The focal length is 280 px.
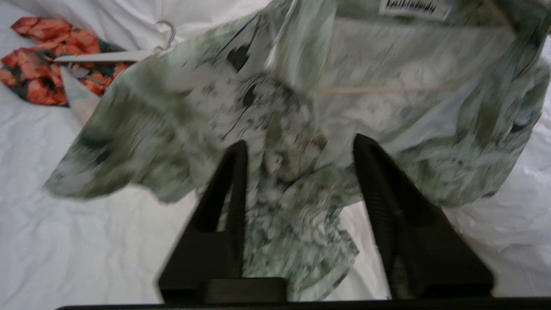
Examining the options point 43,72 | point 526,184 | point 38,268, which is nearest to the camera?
point 38,268

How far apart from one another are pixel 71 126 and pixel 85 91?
3.92 inches

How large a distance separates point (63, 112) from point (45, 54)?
173 millimetres

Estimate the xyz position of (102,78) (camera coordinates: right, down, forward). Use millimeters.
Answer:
(-475, -220, 760)

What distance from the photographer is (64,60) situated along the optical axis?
0.74m

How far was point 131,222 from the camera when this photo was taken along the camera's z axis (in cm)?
60.1

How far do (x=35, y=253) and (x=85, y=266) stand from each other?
0.307ft

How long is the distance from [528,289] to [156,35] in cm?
141.1

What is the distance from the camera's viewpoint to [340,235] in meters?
0.67

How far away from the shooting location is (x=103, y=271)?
54.0 cm

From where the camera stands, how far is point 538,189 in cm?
87.1

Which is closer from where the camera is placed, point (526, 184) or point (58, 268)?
point (58, 268)

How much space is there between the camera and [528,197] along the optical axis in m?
0.88

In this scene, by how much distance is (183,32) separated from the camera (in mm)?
798

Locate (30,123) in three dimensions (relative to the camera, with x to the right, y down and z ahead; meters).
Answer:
(-0.591, -0.084, 0.667)

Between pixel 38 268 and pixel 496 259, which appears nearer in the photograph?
pixel 38 268

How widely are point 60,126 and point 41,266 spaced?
1.109ft

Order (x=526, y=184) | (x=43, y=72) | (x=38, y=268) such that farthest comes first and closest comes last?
1. (x=526, y=184)
2. (x=43, y=72)
3. (x=38, y=268)

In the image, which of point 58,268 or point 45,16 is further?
point 45,16

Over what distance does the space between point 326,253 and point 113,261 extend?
1.459 ft

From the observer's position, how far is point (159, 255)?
0.58 m

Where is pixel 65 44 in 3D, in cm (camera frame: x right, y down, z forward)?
(-58.1, -31.6, 76.5)

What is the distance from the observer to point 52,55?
74.4 cm
